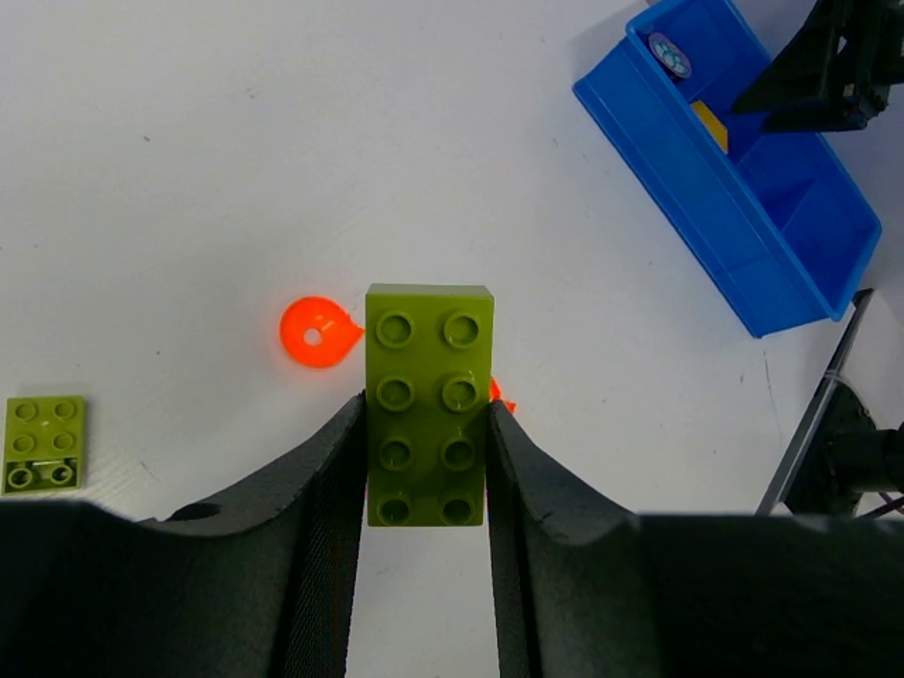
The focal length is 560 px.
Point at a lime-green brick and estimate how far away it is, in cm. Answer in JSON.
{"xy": [428, 331], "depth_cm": 13.4}
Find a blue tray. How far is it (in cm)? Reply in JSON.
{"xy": [770, 253], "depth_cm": 52.4}
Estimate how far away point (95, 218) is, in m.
0.327
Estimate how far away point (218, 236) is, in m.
0.357
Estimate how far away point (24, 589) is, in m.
0.034
